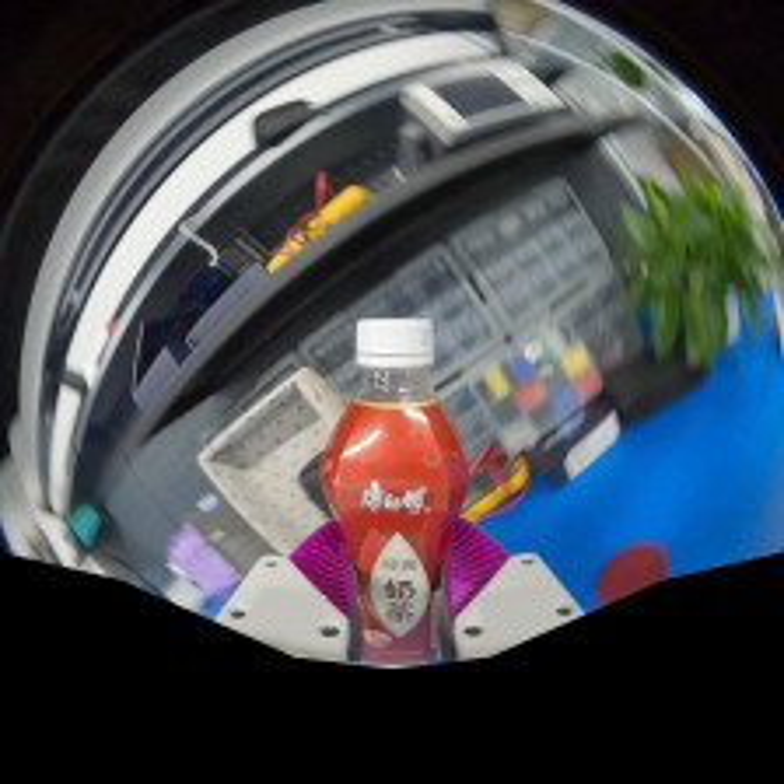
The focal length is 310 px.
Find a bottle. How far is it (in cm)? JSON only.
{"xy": [393, 474], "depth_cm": 9.5}
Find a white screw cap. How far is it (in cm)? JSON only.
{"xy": [397, 344], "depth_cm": 10.1}
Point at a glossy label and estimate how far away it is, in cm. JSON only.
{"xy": [393, 561], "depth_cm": 10.3}
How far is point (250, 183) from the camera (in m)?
0.375
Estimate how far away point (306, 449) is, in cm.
49.5
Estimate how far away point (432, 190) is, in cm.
31.4
